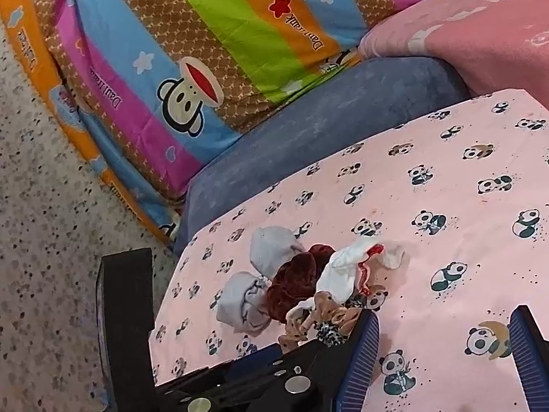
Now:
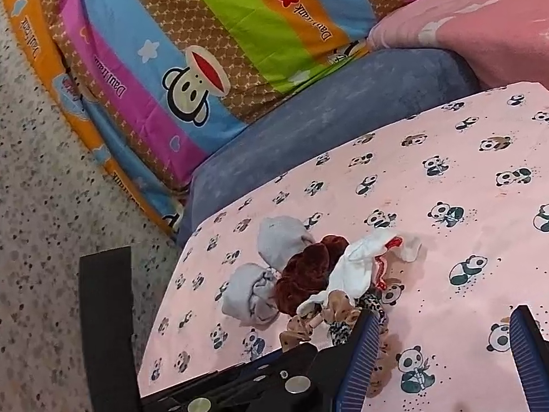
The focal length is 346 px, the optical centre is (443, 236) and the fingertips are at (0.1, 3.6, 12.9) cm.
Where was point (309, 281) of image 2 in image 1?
[298, 288]
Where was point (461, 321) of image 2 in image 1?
[441, 325]
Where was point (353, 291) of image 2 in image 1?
[338, 297]
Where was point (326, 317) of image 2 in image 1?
[316, 317]
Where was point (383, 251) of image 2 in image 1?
[365, 258]
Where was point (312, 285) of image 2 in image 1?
[300, 292]
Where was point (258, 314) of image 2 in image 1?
[250, 321]
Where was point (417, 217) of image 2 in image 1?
[401, 226]
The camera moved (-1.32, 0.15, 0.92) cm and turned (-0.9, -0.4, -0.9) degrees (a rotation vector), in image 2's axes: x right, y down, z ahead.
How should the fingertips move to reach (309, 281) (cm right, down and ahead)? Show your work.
In image 1: (298, 288)
Lens distortion: too large to triangulate
Estimated depth: about 26.2 cm
Right of the camera: about -10.8 cm
Down from the camera: about 3.6 cm
Offset = (right, down, depth) - fingertips = (-10.8, 3.6, 26.2) - (0.1, 3.6, 12.9) = (-10.9, 0.0, 13.3) cm
Between the fingers? no
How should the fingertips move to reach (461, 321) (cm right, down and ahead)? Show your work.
In image 1: (441, 325)
Lens distortion: small
Without the rotation = (441, 325) rotated by (0.9, 0.4, 0.9) degrees = (442, 319)
Shift in x = 442 - 461 = -19 px
Pixels from centre = 442 - 443 = -1 px
Depth = (focal length * move right - pixels from centre * move ahead) / shift = (346 * (-1.32) - (-1) * 0.92) / (-19) = (-456.72 - (-0.92)) / (-19) = -455.8 / (-19) = 24.0 cm
Right of the camera = (x - centre x) * depth / focal length = (461 - 443) * 24.0 / 346 = 1.2 cm
Down from the camera = (y - centre y) * depth / focal length = (321 - 236) * 24.0 / 346 = 5.9 cm
Offset = (right, down, depth) - fingertips = (1.2, 5.9, 24.0) - (0.1, 3.6, 12.9) = (1.1, 2.3, 11.1) cm
Between the fingers? no
